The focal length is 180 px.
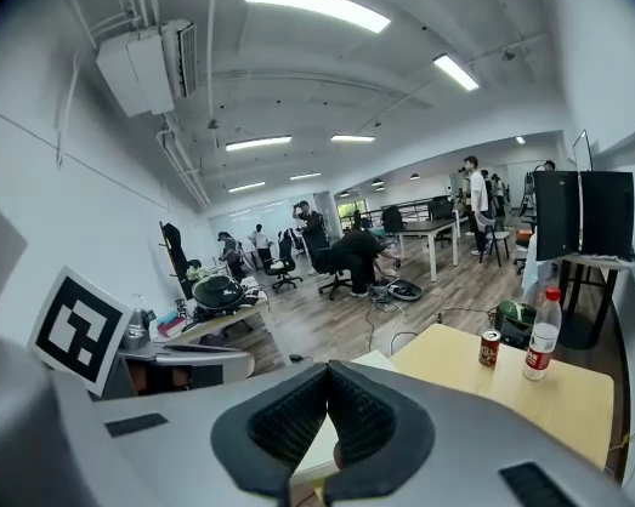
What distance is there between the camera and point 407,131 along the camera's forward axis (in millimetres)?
4082

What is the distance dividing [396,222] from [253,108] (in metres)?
3.428

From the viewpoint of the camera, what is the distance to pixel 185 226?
12.229 feet

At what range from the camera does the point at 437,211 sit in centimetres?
332.6

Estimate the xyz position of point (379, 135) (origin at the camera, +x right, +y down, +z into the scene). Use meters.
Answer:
(1.782, -3.555, 4.816)

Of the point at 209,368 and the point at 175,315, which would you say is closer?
the point at 209,368

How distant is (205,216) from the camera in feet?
18.338

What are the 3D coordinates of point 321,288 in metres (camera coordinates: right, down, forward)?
(0.057, 0.572, 2.986)

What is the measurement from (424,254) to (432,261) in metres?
1.397

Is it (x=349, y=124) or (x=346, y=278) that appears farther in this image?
(x=349, y=124)

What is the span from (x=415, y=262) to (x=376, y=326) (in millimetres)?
1976

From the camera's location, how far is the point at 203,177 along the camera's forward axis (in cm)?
506.2

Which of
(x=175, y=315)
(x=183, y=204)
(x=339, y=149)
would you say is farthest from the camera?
(x=339, y=149)

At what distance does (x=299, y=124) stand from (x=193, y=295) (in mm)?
4540

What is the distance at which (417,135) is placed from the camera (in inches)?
154.14

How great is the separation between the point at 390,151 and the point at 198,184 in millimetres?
5050

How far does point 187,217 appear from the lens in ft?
13.570

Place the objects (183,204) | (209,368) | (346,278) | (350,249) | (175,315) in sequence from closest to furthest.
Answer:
(209,368) → (175,315) → (350,249) → (346,278) → (183,204)

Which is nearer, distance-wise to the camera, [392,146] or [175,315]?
[175,315]

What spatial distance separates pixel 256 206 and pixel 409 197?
5002 millimetres

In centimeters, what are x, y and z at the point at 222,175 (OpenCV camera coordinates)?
(-299.3, -250.1, 531.7)

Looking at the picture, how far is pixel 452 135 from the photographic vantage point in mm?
3207

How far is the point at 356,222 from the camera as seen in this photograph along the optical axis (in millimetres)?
5586
